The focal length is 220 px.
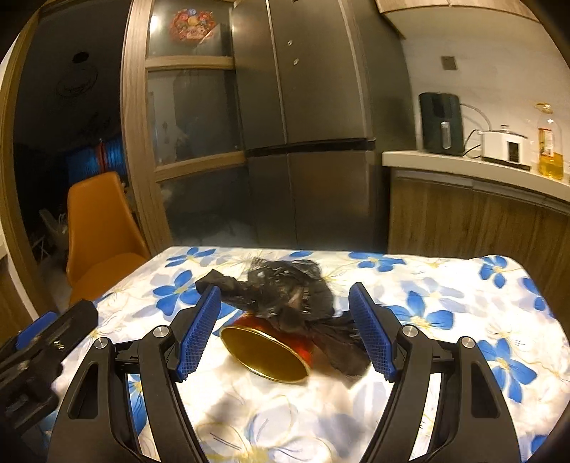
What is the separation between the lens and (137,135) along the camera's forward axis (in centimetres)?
76.9

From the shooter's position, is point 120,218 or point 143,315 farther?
point 120,218

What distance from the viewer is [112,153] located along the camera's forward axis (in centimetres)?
352.1

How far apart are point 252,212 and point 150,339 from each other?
3.981 feet

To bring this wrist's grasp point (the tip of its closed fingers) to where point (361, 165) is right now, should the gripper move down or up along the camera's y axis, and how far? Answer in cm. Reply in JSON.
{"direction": "up", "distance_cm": 25.9}

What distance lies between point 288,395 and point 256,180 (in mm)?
1069

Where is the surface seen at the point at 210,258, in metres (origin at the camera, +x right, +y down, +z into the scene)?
(-0.138, 0.048, 0.398)

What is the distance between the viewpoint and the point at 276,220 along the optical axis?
3.621 feet

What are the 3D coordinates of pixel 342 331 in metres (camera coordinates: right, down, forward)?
(0.045, 0.074, 0.150)

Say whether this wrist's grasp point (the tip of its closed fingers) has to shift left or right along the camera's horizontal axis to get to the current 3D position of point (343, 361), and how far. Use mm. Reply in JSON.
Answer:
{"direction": "right", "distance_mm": 45}

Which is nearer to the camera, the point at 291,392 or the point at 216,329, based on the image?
the point at 291,392

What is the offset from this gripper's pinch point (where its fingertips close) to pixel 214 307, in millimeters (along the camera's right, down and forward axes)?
(-38, 3, -20)

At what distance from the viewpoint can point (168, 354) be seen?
64 millimetres

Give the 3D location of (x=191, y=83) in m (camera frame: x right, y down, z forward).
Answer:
(-0.485, -0.790, 0.897)

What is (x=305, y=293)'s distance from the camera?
0.142 m

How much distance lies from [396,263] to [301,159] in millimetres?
630

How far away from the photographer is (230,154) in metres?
1.129

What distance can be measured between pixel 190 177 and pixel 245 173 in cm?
33.0

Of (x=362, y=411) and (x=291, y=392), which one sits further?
(x=291, y=392)

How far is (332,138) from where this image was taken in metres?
0.704

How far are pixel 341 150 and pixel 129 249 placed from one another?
3.680 ft

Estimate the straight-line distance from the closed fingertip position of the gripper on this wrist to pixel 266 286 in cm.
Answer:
1.9

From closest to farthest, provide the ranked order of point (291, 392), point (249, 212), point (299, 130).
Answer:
point (291, 392) < point (299, 130) < point (249, 212)

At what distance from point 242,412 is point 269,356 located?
57mm

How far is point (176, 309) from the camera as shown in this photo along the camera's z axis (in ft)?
0.837

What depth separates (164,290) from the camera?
0.984ft

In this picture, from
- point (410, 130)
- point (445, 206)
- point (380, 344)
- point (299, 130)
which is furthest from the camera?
point (410, 130)
